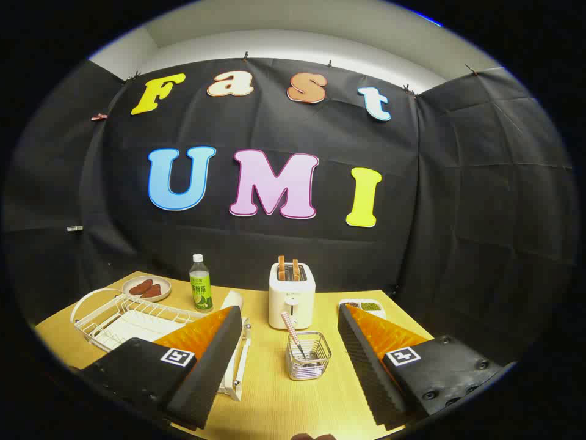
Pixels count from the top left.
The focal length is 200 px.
how far away is the spot at [290, 227] from the camera in this shot about 80.5 cm
Estimate the distance between the camera and the spot at [240, 274]. about 79.2 cm
What is the depth separation between the spot at [377, 313] and the spot at [247, 94], the farther of the two? about 18.8 cm
